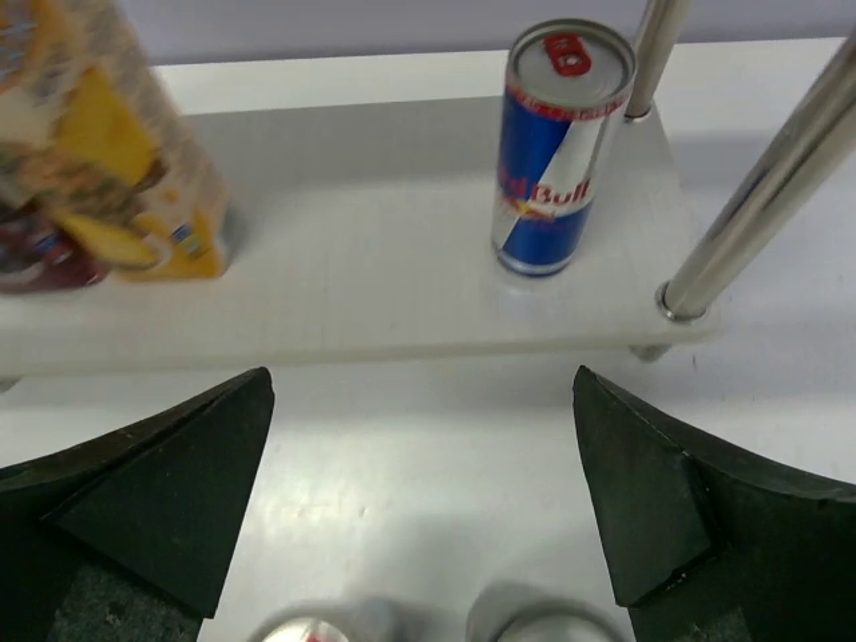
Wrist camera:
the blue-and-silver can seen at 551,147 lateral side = right
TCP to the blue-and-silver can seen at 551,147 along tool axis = 11.3 cm
